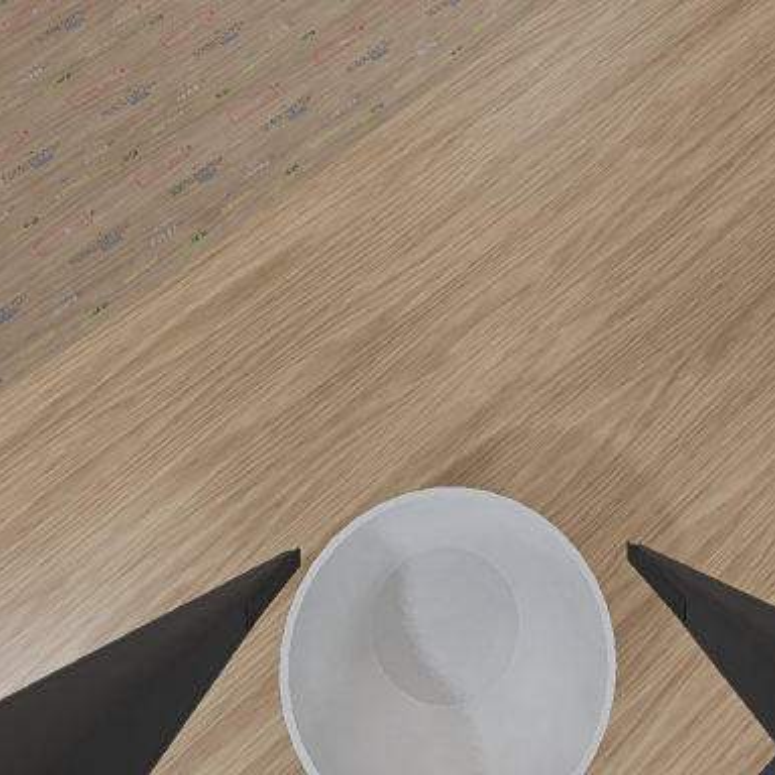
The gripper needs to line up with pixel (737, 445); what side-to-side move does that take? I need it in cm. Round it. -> Right: 14 cm
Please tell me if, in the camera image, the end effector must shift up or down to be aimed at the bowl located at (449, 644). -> Down
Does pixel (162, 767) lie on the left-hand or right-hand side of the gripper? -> Left
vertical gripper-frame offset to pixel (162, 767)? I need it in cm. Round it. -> Down: 11 cm
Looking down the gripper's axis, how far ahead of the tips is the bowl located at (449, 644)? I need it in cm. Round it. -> 7 cm
